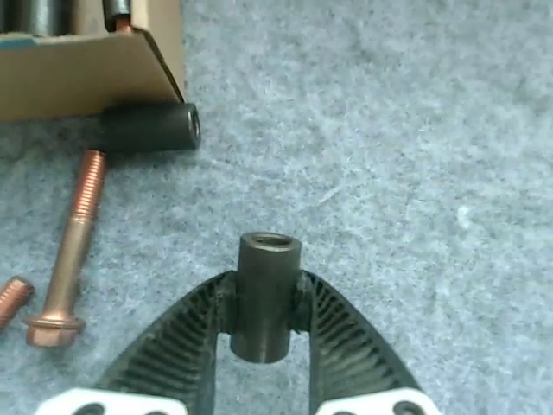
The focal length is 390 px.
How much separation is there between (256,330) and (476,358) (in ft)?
0.297

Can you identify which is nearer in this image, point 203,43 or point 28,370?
point 28,370

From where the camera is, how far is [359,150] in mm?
162

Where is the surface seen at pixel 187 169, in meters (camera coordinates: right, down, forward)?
(-0.041, -0.016, 0.160)

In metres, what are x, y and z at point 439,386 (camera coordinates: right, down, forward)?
(0.057, 0.066, 0.145)

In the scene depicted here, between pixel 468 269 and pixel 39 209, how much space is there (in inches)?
6.78

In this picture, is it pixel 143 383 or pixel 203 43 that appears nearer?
pixel 143 383

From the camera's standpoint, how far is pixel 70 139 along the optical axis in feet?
0.534

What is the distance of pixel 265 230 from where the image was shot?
0.155 meters

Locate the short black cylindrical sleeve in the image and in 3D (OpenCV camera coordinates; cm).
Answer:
(263, 298), at (-0.6, 2.5, 10.9)

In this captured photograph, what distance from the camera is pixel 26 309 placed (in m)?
0.150

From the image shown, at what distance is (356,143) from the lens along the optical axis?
16.3cm

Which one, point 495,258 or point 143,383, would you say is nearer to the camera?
point 143,383

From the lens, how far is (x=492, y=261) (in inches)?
6.06

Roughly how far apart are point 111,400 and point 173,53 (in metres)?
0.122

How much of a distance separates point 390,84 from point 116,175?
0.399 ft

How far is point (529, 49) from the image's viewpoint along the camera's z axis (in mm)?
171

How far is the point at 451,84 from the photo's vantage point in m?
0.168
